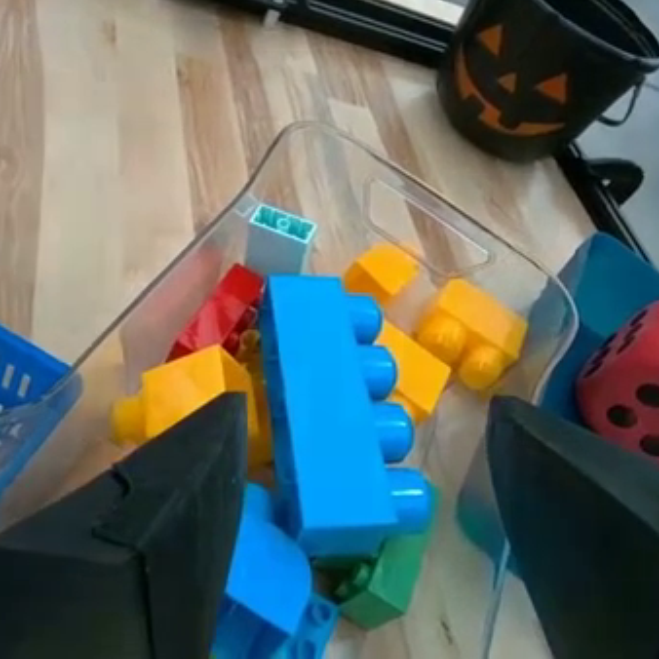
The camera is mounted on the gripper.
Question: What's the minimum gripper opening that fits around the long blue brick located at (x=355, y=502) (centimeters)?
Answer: 5.7 cm, roughly.

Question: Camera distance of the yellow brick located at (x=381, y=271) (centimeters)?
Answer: Approximately 38.9 cm.

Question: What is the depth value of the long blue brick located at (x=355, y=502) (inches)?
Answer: 9.6 in.

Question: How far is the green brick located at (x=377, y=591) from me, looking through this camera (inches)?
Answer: About 10.1 in from the camera.

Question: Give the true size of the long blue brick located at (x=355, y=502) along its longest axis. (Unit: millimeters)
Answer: About 128 mm.

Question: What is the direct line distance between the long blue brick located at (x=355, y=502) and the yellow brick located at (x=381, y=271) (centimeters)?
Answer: That's roughly 17.8 cm.

